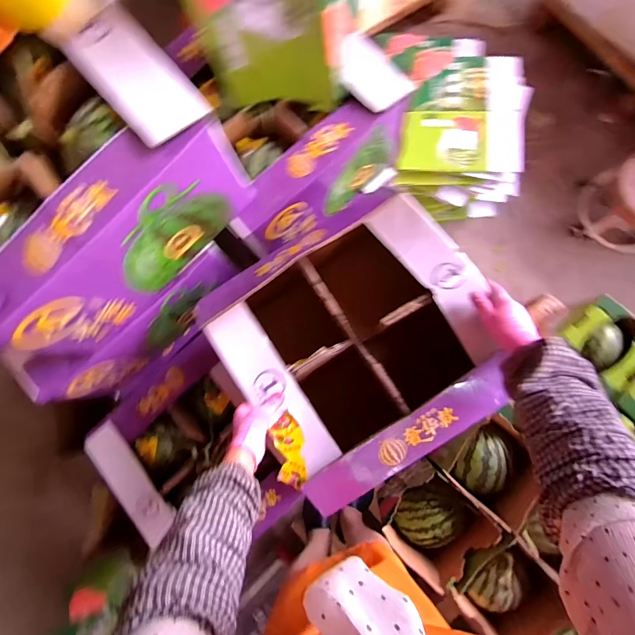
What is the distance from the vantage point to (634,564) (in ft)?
0.83

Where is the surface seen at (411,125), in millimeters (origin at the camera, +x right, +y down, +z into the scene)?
(340, -691, 1304)

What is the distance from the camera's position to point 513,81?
4.048 ft

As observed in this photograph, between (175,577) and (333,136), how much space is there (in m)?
0.70

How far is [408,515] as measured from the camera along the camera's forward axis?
1.03 metres

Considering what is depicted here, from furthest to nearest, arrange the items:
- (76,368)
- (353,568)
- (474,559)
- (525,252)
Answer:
(525,252), (474,559), (76,368), (353,568)

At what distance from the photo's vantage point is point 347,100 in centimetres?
71.1

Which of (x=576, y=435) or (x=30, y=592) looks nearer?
(x=576, y=435)

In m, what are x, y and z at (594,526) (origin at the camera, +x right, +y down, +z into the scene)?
(0.221, 0.167, 0.289)

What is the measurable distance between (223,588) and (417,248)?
558mm

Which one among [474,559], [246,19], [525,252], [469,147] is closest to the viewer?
[246,19]

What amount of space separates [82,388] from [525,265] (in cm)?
157.9

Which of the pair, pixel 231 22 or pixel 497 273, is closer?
pixel 231 22

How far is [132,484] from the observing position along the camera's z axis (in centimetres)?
85.9

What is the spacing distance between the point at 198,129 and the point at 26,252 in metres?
0.27

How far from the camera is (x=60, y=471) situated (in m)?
1.87

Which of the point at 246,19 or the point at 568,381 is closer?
the point at 568,381

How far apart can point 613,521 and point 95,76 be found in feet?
2.42

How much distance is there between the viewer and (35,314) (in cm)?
48.5

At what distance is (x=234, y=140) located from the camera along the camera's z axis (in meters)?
0.78

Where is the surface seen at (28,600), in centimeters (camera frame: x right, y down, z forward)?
(-135.9, 133.2, 169.9)

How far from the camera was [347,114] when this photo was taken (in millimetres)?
716

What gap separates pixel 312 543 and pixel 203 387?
65.4cm
